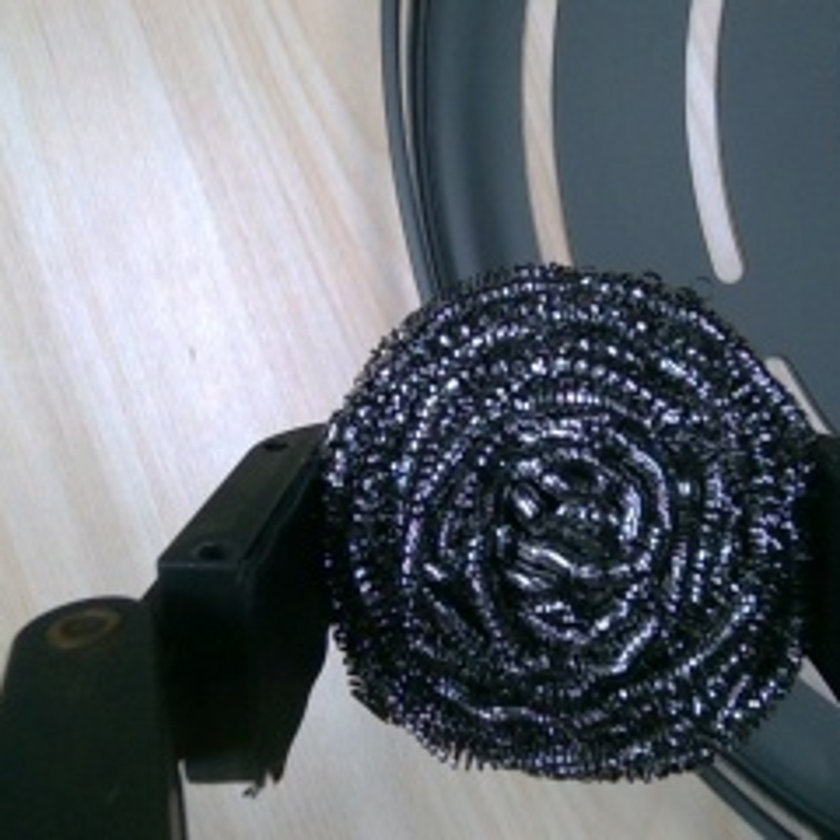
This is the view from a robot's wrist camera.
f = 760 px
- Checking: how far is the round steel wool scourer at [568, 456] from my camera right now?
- 3.2 inches
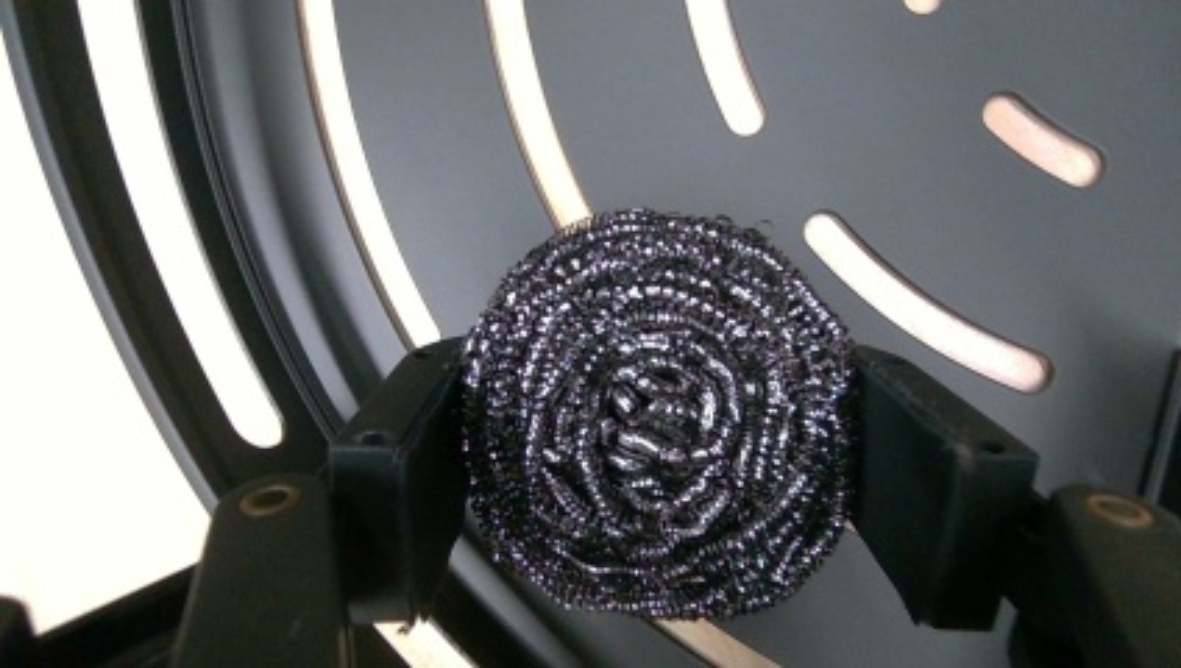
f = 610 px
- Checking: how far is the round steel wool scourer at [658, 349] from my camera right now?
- 3.1 inches
